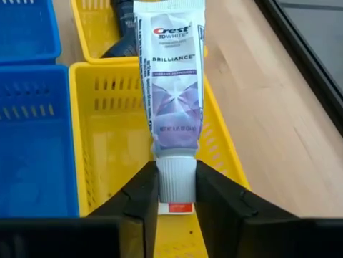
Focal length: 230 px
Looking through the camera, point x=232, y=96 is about 28.5 cm away.
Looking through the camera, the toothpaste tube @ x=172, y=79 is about 10.2 cm away.
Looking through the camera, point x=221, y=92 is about 28.3 cm away.
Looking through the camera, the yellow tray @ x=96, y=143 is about 20.6 cm away.
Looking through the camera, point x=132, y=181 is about 8.1 cm away.
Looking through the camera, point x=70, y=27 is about 26.7 cm away.
